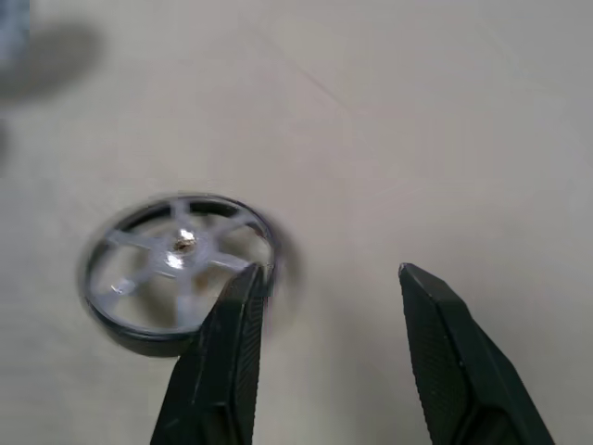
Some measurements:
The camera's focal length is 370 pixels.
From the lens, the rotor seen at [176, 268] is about 14.3 centimetres away.
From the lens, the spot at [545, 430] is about 5.9 centimetres away.
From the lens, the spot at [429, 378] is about 7.7 centimetres away.
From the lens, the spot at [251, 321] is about 8.0 centimetres away.
